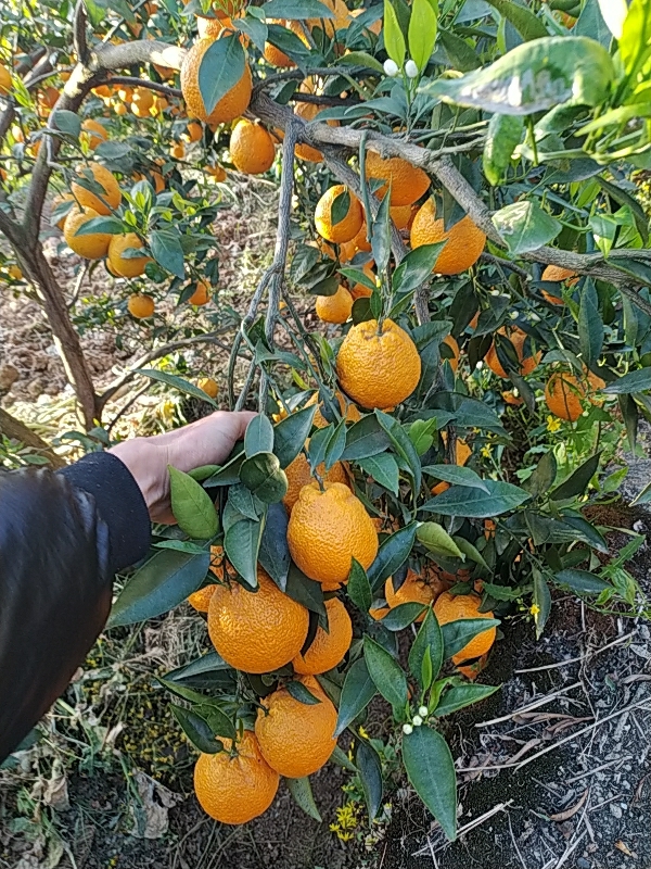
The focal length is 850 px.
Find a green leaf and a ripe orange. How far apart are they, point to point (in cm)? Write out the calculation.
Green leaf: pixel (534, 77), depth ≈ 40.9 cm
Ripe orange: pixel (330, 533), depth ≈ 64.5 cm
Offset in the image plane ≈ 26.6 cm
Depth offset = 64.5 − 40.9 = 23.6 cm
Straight-line distance = √(offset in the image plane² + depth offset²) = √(26.6² + 23.6²) = 35.6 cm
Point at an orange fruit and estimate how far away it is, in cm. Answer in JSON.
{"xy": [256, 626], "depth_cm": 66.0}
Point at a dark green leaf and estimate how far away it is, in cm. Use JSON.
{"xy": [432, 775], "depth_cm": 63.6}
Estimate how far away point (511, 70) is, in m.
0.41
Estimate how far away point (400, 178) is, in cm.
79.7
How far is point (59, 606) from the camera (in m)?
0.64
